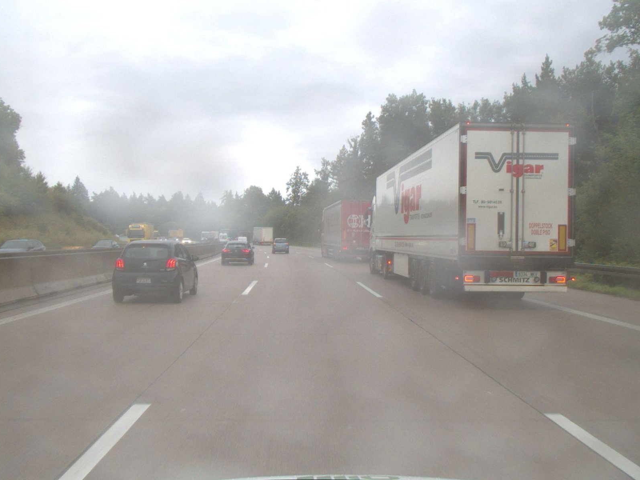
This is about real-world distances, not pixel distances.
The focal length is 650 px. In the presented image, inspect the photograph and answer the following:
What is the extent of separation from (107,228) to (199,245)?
1.93 m

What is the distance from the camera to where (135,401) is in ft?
20.1

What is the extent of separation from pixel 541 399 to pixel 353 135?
35.5 metres

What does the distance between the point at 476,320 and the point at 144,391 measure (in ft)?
27.9

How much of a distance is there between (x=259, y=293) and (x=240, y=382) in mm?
11803

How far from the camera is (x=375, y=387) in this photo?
22.3ft

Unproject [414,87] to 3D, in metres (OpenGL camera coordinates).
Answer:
(1.99, 3.05, -13.56)

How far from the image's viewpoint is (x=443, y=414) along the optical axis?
19.2 feet

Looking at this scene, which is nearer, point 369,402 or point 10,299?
point 369,402

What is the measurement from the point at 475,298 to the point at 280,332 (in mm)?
4802

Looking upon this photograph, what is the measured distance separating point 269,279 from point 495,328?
14.3 metres

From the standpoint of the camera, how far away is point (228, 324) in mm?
11510

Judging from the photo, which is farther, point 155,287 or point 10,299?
point 10,299

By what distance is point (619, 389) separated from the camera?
6.78 meters

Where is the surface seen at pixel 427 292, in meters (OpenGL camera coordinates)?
(2.27, -1.05, -13.66)

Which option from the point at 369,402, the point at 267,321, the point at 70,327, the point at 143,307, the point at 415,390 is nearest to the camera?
the point at 369,402

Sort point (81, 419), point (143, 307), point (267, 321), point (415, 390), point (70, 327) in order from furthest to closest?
point (143, 307) > point (267, 321) > point (70, 327) > point (415, 390) > point (81, 419)

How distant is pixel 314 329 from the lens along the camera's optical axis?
11.0m

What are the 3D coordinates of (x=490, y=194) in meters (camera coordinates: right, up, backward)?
(3.57, 0.91, -13.54)

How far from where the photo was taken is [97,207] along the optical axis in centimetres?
1346

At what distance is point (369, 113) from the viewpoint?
4086 cm

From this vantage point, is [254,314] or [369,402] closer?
[369,402]

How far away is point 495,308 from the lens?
13.5 metres
